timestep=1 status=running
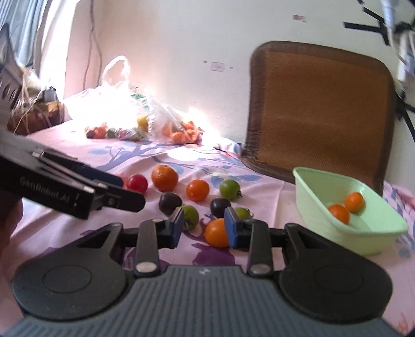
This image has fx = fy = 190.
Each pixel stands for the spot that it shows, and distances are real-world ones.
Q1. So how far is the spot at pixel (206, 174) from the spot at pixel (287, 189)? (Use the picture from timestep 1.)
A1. 14.7 cm

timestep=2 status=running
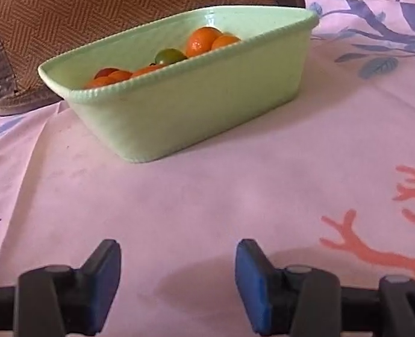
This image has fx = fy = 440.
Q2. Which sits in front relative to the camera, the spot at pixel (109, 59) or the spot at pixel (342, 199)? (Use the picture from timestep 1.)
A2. the spot at pixel (342, 199)

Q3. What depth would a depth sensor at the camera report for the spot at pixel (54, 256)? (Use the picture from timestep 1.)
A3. 4.8 cm

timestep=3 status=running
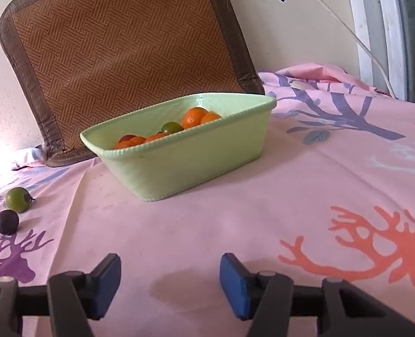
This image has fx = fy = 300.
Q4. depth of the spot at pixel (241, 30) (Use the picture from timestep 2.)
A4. 36.2 cm

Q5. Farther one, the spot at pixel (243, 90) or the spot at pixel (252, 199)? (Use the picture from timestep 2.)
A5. the spot at pixel (243, 90)

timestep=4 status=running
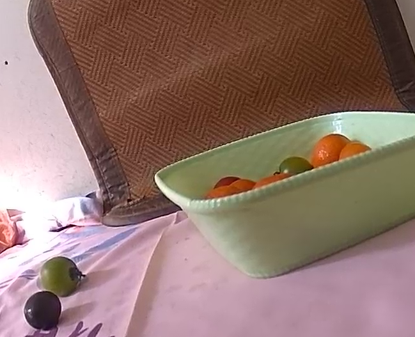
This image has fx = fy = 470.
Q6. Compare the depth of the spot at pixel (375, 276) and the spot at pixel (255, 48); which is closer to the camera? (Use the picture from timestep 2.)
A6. the spot at pixel (375, 276)

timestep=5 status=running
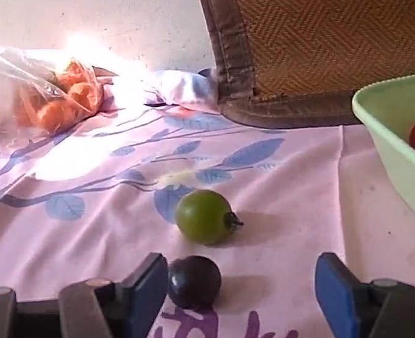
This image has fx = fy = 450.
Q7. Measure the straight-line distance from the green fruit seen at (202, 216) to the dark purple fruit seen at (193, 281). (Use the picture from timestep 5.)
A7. 4.4 cm

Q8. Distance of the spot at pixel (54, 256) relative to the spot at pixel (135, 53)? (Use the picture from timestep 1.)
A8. 68.7 cm

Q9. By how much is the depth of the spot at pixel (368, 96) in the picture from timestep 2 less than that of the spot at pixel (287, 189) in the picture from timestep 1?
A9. 4.8 cm

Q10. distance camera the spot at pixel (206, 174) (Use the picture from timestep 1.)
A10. 33.3 cm

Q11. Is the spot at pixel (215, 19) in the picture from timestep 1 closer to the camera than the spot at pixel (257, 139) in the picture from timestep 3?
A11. nope

